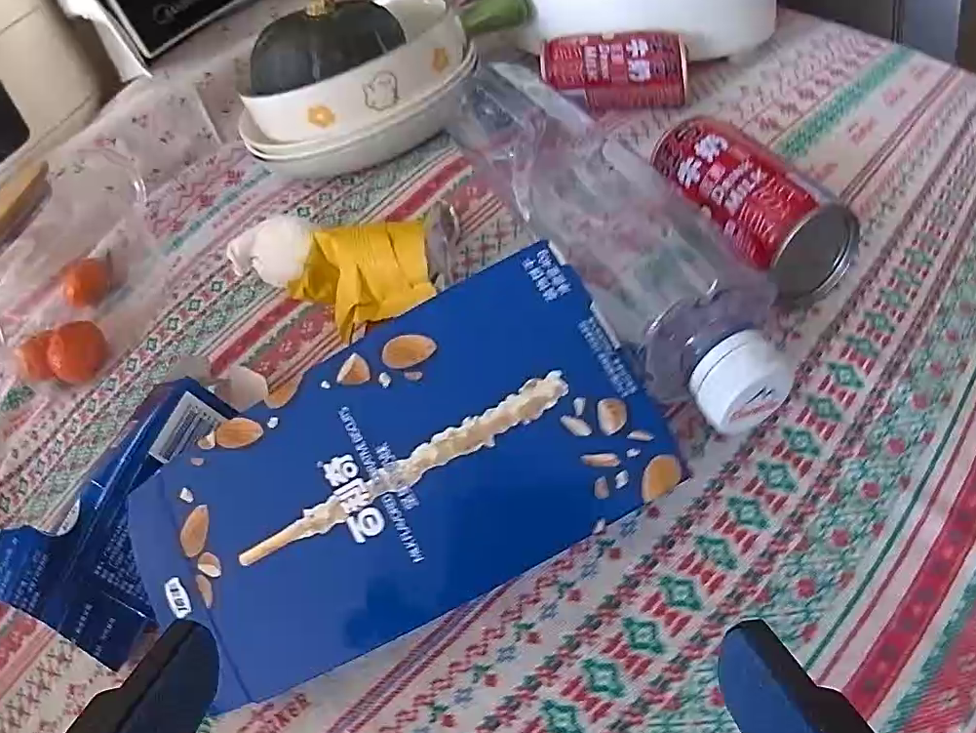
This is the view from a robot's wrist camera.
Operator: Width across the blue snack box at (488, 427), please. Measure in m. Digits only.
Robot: 0.088
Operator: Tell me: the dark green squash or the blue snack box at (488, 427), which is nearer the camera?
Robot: blue snack box
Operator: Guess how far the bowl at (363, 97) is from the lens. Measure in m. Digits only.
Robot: 0.299
